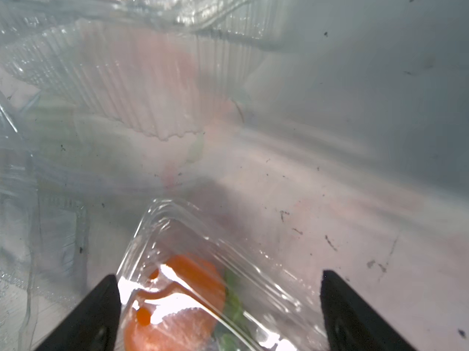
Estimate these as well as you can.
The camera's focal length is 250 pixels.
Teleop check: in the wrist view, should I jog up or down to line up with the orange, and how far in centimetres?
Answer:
Moving 12.1 centimeters down aligns it.
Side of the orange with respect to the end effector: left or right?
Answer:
Left, no doubt.
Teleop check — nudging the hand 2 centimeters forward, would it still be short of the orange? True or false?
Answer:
True.
